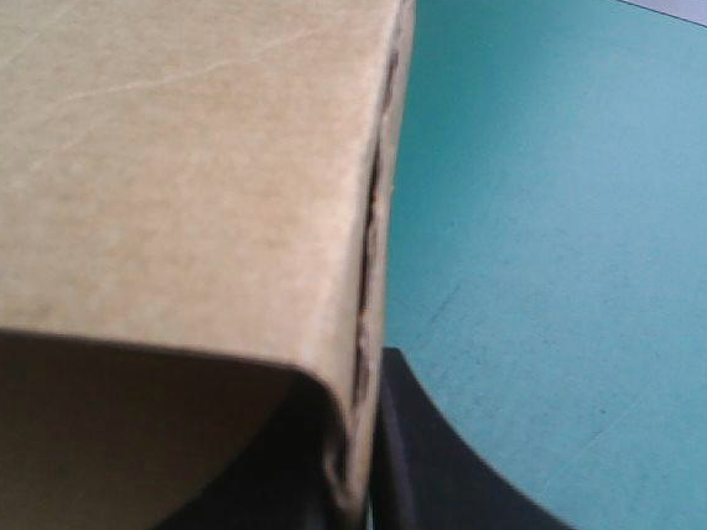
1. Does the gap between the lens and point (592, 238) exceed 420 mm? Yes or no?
no
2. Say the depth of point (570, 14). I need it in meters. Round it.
0.43 m, roughly.
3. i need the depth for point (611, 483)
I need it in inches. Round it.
Its depth is about 10 in.
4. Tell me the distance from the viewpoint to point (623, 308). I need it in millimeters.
298 mm or so.
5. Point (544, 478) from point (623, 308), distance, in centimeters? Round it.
Roughly 10 cm.
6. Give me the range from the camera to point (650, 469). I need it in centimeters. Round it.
It's roughly 26 cm from the lens.
